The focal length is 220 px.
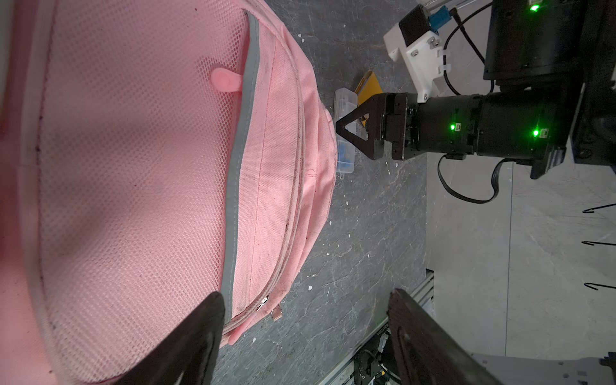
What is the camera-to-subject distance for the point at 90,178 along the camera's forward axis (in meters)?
0.10

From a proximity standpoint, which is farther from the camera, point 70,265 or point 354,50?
point 354,50

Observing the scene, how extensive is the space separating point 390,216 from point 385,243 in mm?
58

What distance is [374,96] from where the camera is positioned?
235 mm

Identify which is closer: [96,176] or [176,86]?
[96,176]

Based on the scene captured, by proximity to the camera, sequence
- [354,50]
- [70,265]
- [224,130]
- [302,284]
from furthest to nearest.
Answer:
[354,50] > [302,284] > [224,130] > [70,265]

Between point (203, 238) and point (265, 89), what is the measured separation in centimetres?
10.9

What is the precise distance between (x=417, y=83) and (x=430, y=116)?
4.6 centimetres

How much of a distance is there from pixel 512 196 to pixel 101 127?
75.2 centimetres

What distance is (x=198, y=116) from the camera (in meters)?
0.13

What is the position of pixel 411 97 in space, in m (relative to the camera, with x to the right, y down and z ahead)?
(0.108, -0.083, 0.223)

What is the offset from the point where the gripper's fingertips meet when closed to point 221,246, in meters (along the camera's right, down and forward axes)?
(-0.058, -0.009, 0.054)

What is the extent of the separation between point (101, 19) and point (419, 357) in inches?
7.33

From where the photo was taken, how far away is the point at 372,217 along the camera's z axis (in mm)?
436

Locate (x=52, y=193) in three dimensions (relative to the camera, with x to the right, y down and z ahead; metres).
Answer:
(-0.110, 0.005, 0.093)

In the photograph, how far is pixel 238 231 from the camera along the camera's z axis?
158 millimetres

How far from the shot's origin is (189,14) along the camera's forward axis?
0.425 ft

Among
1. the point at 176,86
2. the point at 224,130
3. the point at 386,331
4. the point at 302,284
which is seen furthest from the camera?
the point at 386,331

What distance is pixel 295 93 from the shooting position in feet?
0.60

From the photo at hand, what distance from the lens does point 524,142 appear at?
0.18 m

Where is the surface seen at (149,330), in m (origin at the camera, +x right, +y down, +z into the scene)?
(-0.088, 0.077, 0.119)

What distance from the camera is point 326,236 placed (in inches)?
13.75

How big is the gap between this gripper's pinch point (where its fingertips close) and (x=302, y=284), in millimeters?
240

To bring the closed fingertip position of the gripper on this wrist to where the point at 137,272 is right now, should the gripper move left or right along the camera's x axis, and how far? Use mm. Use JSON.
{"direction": "left", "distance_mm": 91}

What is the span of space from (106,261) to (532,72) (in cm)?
29.5

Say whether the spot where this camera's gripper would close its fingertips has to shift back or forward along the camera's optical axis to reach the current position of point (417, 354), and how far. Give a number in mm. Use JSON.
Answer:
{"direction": "back", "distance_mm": 19}
